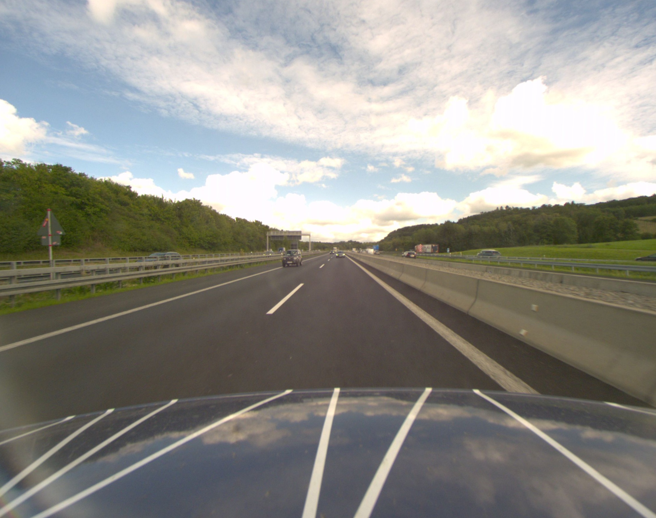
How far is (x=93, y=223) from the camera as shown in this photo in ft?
124

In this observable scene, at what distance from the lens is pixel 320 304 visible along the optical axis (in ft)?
27.5

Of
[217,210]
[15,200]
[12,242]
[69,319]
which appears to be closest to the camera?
[69,319]

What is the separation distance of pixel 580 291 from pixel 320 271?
16.4 m

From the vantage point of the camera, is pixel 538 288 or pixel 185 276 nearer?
pixel 538 288

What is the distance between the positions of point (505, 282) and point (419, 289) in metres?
2.66

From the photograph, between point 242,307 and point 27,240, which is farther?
point 27,240

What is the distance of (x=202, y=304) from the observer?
29.1 ft

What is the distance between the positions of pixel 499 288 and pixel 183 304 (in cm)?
942

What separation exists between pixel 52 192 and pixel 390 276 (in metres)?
41.6

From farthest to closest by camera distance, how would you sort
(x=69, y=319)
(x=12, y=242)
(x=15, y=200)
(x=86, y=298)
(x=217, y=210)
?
1. (x=217, y=210)
2. (x=15, y=200)
3. (x=12, y=242)
4. (x=86, y=298)
5. (x=69, y=319)

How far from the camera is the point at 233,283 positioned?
14.3 meters

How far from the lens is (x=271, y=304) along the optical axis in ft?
28.0

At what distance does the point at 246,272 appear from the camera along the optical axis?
21.7 meters

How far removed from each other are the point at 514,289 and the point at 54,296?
53.7ft

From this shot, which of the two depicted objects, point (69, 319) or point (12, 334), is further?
point (69, 319)

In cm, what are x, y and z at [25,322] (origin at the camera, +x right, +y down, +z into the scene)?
(-779, 162, 732)

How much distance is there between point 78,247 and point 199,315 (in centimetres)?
3741

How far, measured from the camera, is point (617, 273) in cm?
1740

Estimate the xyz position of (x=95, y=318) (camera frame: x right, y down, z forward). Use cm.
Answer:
(-620, 157, 750)

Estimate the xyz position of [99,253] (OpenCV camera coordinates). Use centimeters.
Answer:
(-2906, -70, 3560)

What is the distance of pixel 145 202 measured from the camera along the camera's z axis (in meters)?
51.5

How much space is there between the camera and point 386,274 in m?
16.5
